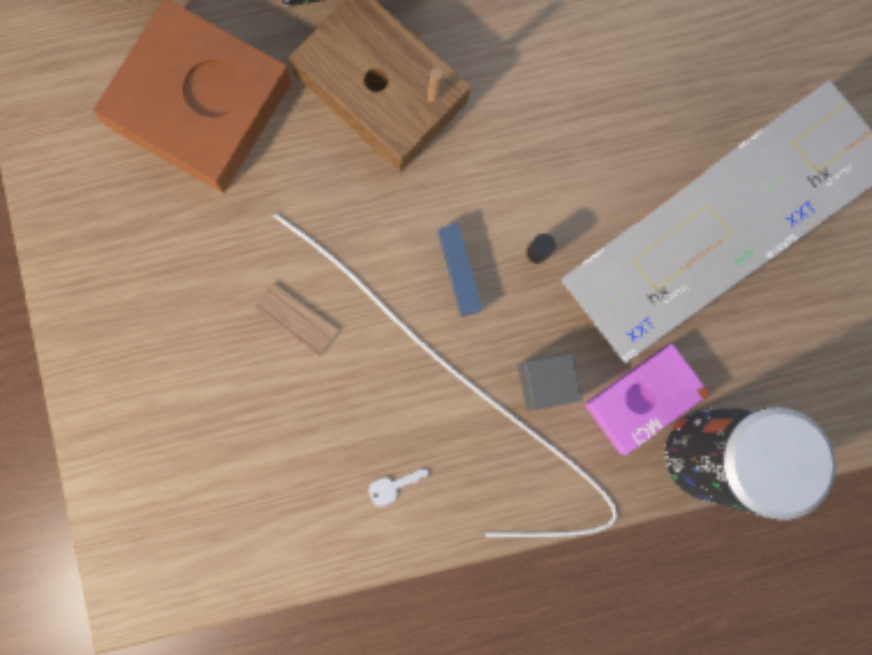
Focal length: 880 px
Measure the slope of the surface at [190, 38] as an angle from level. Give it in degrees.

About 0°.

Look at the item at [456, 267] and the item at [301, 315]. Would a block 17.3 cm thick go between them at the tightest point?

Nope.

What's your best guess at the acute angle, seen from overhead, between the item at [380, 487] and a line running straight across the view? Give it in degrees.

About 24°.

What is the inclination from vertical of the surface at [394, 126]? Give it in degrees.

About 90°.

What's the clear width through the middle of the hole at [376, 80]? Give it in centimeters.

About 1.8 cm.

